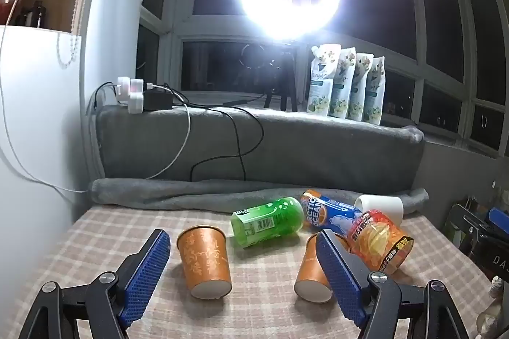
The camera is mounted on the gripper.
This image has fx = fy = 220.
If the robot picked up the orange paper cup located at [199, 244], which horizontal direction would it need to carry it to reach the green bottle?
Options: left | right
right

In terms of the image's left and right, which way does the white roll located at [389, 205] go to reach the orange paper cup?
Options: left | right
left

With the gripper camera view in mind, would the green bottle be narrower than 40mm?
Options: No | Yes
No

